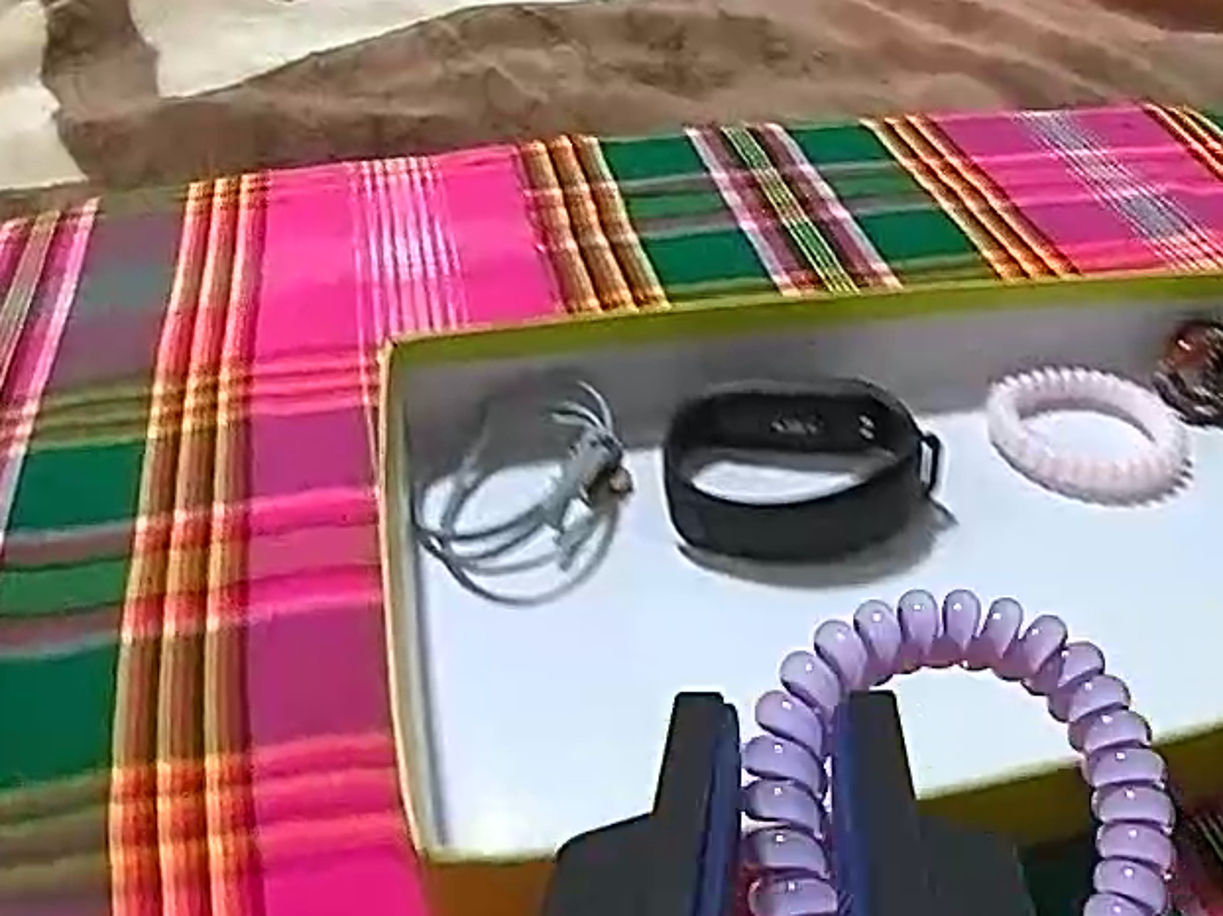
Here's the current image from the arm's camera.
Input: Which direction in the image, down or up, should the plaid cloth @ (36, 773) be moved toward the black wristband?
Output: Up
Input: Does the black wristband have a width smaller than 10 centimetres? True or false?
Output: True
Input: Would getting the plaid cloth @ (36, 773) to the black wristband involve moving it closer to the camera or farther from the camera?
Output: Farther
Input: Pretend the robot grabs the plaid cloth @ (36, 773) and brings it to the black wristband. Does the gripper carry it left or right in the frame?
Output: Right
